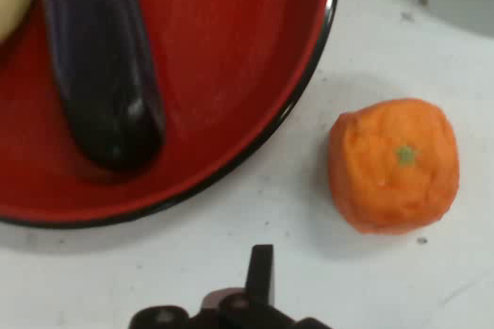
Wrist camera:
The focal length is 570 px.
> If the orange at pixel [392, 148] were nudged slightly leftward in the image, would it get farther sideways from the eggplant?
no
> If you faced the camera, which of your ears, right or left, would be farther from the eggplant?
left
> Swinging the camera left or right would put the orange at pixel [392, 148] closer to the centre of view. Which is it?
right
